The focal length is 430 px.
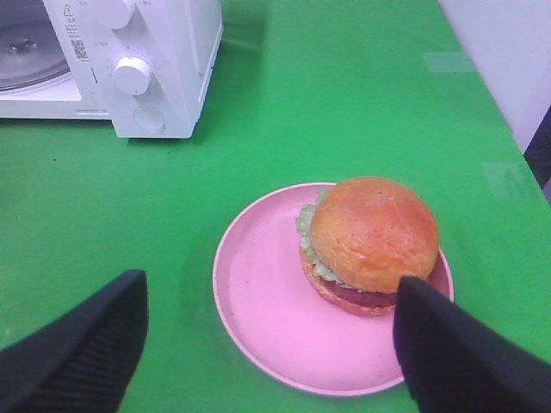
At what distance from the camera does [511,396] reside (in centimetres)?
7.0

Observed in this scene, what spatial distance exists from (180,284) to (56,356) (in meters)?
0.332

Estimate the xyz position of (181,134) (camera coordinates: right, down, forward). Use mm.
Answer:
(-112, -67, 514)

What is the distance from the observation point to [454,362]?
90 mm

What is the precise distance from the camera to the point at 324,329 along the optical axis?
360mm

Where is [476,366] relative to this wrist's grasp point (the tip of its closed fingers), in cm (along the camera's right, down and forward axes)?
(3.7, 0.2, -3.9)

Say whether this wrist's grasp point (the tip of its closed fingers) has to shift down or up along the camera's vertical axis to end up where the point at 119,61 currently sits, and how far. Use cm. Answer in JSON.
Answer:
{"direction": "up", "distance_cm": 16.3}

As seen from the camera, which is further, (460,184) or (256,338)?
(460,184)

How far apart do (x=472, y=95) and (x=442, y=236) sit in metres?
0.259

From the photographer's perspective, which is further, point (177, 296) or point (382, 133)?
point (382, 133)

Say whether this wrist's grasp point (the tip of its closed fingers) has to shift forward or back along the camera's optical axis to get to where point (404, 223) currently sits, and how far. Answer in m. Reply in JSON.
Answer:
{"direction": "forward", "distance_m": 0.201}

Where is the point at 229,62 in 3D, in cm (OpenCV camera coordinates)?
(-7.1, -19.7, 66.2)

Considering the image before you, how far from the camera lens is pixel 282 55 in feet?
2.205

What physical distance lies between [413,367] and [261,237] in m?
0.319

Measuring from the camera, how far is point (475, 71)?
0.627 meters

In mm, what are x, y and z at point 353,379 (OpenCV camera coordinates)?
(60, 144, 332)

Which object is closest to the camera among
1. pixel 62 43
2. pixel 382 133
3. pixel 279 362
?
pixel 279 362

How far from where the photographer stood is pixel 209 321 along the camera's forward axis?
0.370 meters

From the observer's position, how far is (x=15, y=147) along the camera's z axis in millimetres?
538

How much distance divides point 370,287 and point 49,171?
1.288 ft

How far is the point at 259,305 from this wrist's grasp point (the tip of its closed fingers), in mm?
265

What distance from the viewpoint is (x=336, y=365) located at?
34.0 centimetres

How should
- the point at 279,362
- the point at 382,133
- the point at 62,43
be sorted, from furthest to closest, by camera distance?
the point at 382,133
the point at 62,43
the point at 279,362

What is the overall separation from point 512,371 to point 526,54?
559mm

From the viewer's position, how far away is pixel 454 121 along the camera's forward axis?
55.0 cm

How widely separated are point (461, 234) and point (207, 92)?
379mm
